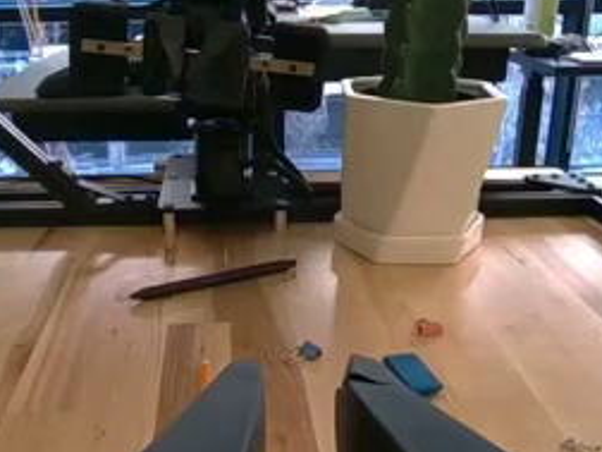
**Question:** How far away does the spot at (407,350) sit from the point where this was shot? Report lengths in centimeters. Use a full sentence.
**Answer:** The distance from the camera to the spot at (407,350) is 53 centimeters.

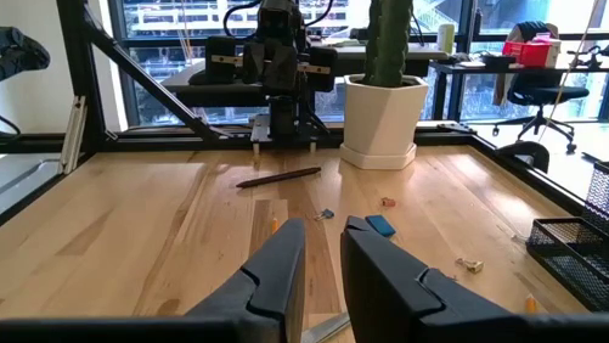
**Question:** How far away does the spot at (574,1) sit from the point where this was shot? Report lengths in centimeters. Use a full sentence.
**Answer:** The distance from the camera to the spot at (574,1) is 337 centimeters.

